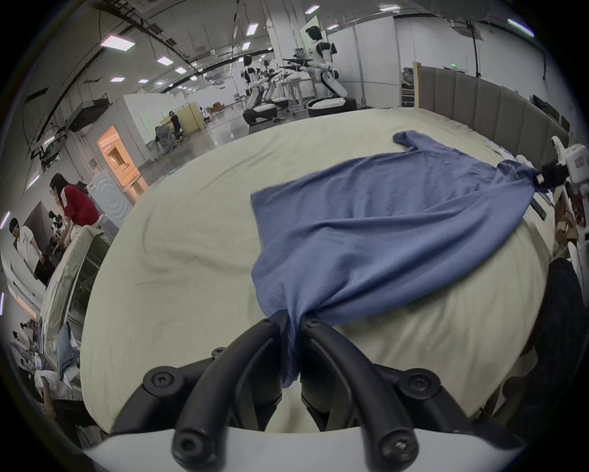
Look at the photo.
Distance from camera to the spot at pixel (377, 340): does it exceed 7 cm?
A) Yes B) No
A) Yes
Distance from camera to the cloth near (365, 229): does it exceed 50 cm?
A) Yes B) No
B) No
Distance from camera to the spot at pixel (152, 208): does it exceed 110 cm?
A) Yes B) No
B) No
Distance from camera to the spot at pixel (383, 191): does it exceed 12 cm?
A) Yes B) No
A) Yes
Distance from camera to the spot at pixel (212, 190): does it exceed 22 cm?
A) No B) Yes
B) Yes
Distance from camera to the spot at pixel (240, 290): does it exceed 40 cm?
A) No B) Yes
A) No
